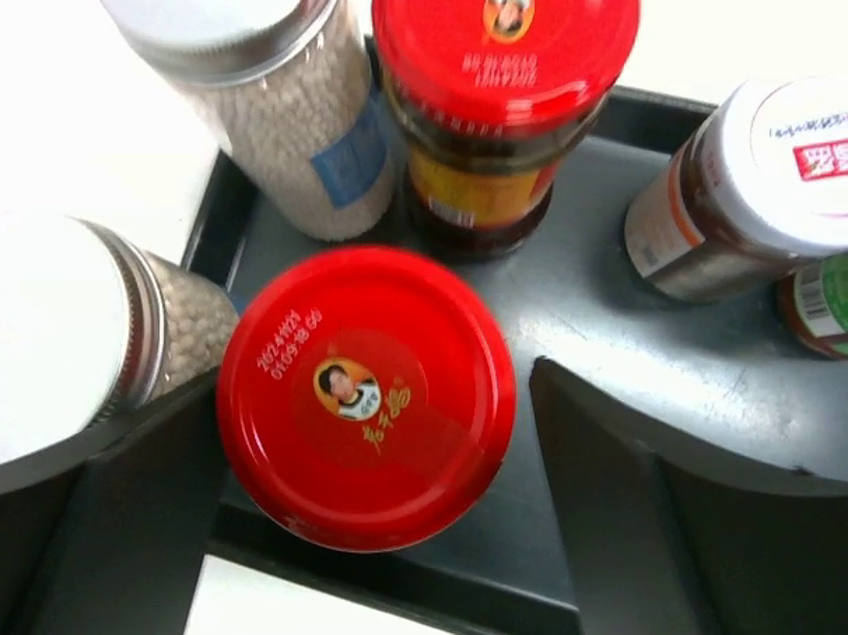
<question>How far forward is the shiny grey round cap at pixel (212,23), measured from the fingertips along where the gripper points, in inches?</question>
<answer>1.8 in.</answer>
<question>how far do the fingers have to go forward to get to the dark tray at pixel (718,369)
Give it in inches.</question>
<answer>2.0 in.</answer>
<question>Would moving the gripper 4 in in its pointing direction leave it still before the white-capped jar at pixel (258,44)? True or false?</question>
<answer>False.</answer>
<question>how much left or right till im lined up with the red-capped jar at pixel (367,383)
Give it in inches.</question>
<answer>0.1 in left.</answer>
